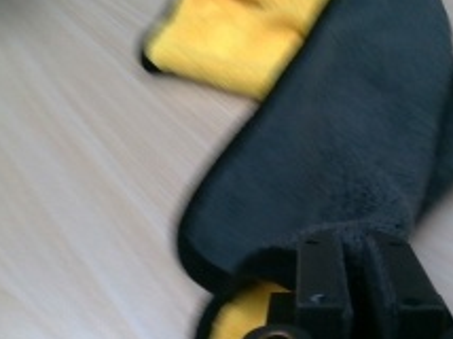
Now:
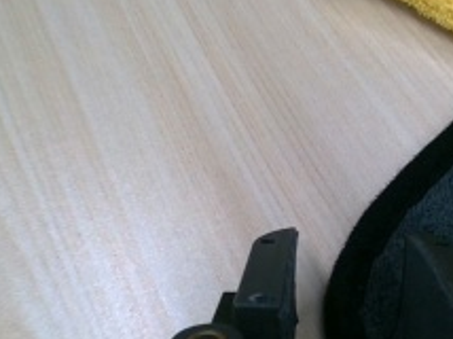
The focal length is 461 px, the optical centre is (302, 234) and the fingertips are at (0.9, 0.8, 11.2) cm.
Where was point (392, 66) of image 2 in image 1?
[202, 116]
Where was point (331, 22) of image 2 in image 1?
[167, 102]
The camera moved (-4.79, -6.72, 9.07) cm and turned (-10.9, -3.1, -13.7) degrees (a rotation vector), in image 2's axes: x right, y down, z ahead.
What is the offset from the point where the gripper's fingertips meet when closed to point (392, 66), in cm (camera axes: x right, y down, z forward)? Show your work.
Match in image 1: (202, 116)
Lens distortion: small
Corrected for the turn = (202, 116) rotated by (10.9, 3.1, 13.7) degrees = (265, -1)
Shift in x = 265 − 392 = -127 px
Pixels from centre = 265 − 302 = -37 px
Depth = (focal length × move right − pixels from centre × move ahead) / shift = (461 × (-4.79) − (-37) × 9.07) / (-127) = (-2208.19 − (-335.59)) / (-127) = -1872.6 / (-127) = 14.7 cm
Right of the camera = (x − centre x) × depth / focal length = (392 − 302) × 14.7 / 461 = 2.9 cm
Down from the camera = (y − centre y) × depth / focal length = (66 − 234) × 14.7 / 461 = -5.4 cm
From the fingertips = (right, down, depth) − fingertips = (2.9, -5.4, 14.7) − (0.9, 0.8, 11.2) = (2.0, -6.2, 3.5) cm
Would the fingertips close on that exact spot? no
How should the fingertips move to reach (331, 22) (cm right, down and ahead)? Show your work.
Match in image 1: (167, 102)
Lens distortion: small
Corrected for the turn = (167, 102) rotated by (10.9, 3.1, 13.7) degrees = (232, -25)
Shift in x = 232 − 331 = -99 px
Pixels from centre = 232 − 302 = -70 px
Depth = (focal length × move right − pixels from centre × move ahead) / shift = (461 × (-4.79) − (-70) × 9.07) / (-99) = (-2208.19 − (-634.9)) / (-99) = -1573.29 / (-99) = 15.9 cm
Right of the camera = (x − centre x) × depth / focal length = (331 − 302) × 15.9 / 461 = 1.0 cm
Down from the camera = (y − centre y) × depth / focal length = (22 − 234) × 15.9 / 461 = -7.3 cm
From the fingertips = (right, down, depth) − fingertips = (1.0, -7.3, 15.9) − (0.9, 0.8, 11.2) = (0.1, -8.1, 4.7) cm
Would the fingertips close on that exact spot? no
